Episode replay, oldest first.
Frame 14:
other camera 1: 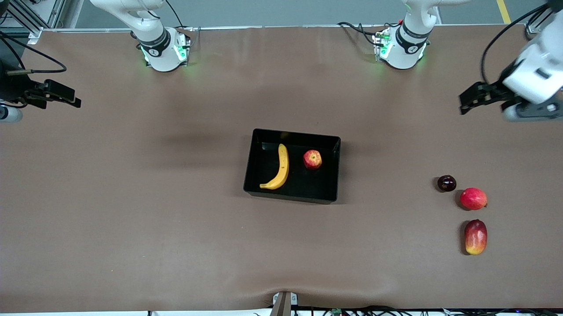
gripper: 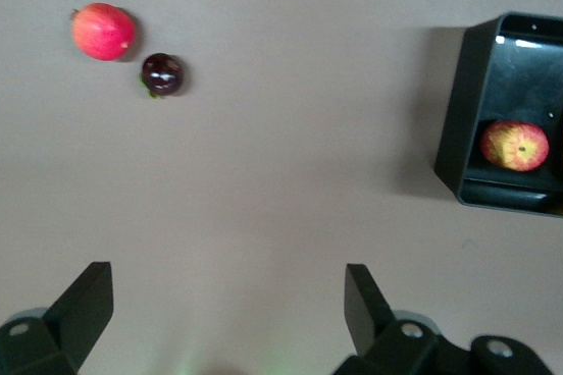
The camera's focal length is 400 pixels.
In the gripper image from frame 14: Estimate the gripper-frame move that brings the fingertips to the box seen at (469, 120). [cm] 28.5 cm right; 5.1 cm up; 34.2 cm forward
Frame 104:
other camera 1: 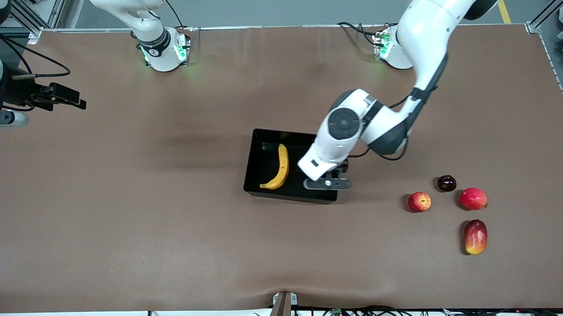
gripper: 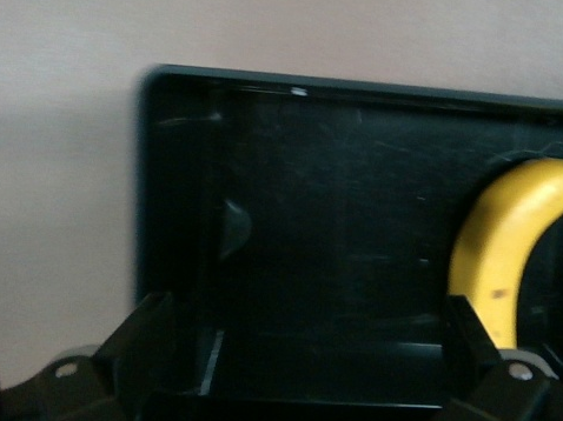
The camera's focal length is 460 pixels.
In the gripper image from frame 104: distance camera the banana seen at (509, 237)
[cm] ~27.2 cm
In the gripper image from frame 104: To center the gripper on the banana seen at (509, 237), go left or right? right
